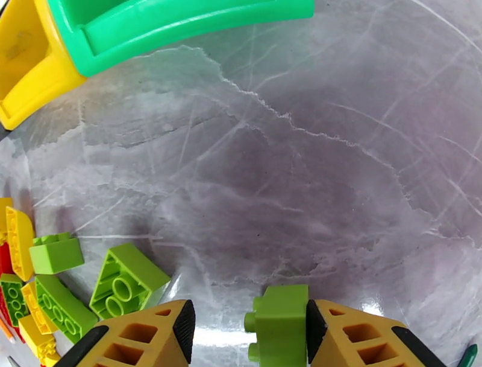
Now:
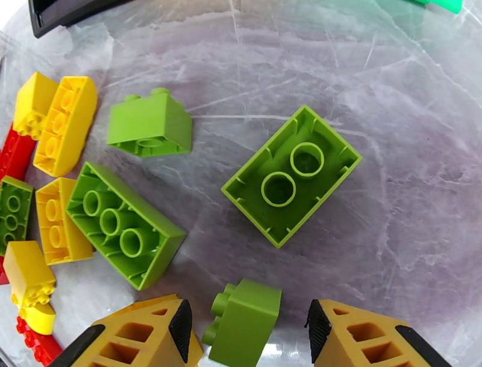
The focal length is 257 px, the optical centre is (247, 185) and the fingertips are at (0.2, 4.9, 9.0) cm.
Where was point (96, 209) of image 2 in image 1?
[49, 305]
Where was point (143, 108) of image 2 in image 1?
[40, 253]
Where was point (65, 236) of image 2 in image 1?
[43, 318]
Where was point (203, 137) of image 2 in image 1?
[86, 253]
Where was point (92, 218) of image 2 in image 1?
[50, 310]
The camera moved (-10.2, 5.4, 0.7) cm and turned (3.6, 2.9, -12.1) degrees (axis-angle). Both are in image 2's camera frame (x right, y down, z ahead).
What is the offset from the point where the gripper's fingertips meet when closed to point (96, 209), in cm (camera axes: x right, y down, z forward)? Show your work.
Same point in image 1: (49, 305)
Lens distortion: too large to triangulate
Depth ≈ 11.6 cm
Right of the camera ≈ -8.0 cm
Down from the camera ≈ 1.3 cm
From the fingertips = (right, down, depth) − fingertips = (-8.0, 1.3, 11.6) − (0.2, 4.9, 9.0) = (-8.2, -3.6, 2.6) cm
Between the fingers? no
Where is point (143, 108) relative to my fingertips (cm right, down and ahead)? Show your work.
Same point in image 1: (40, 253)
Lens distortion: too large to triangulate
Depth ≈ 9.9 cm
Right of the camera ≈ -4.4 cm
Down from the camera ≈ -3.3 cm
From the fingertips = (right, down, depth) − fingertips = (-4.4, -3.3, 9.9) − (0.2, 4.9, 9.0) = (-4.6, -8.2, 0.9) cm
Between the fingers? no
